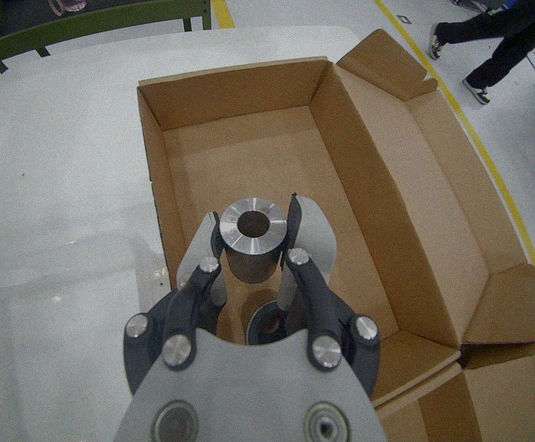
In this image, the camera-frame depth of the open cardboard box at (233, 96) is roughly 0.229 m.
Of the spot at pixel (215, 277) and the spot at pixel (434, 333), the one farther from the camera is the spot at pixel (434, 333).
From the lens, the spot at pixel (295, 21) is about 1.271 m away.
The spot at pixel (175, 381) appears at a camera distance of 0.051 m.
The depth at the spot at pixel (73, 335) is 0.182 m.
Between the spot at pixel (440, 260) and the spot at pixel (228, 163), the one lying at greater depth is the spot at pixel (228, 163).
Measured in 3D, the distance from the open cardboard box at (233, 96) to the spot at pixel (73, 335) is 0.300 m.
